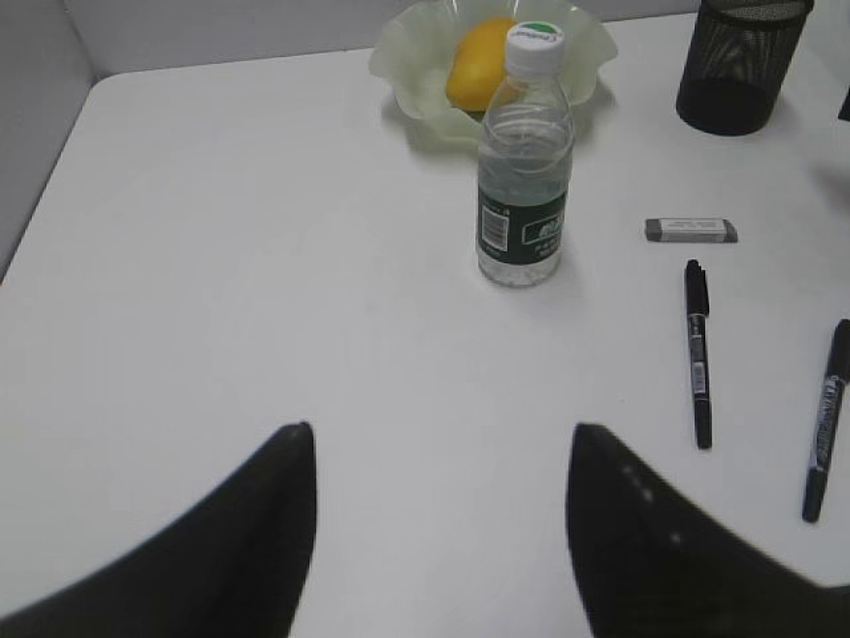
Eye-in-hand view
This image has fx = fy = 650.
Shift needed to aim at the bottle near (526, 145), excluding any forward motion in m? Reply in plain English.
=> The offset is 0.053 m to the right and 0.023 m up.
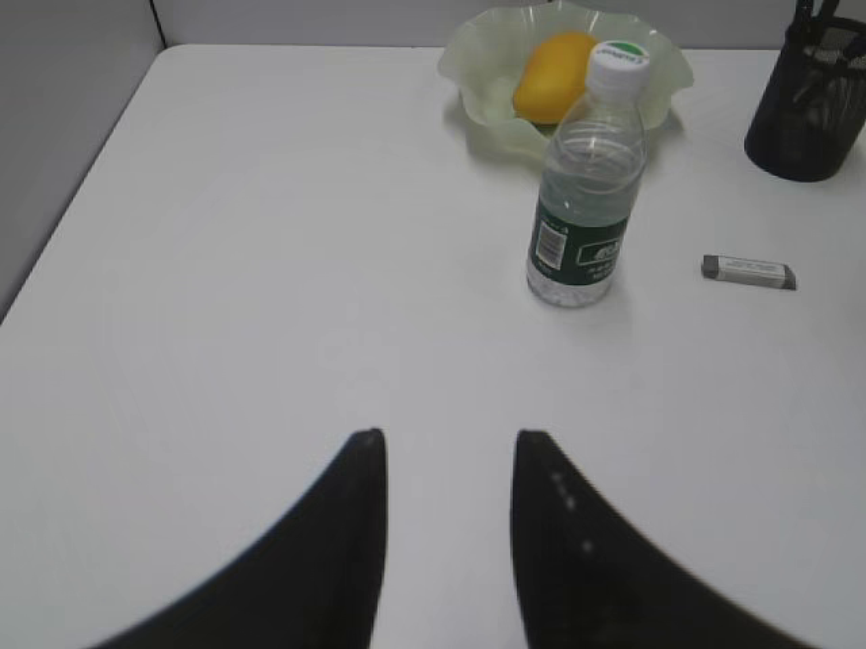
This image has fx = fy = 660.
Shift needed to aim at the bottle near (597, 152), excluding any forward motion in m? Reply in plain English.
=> The offset is 0.087 m to the right and 0.020 m up.
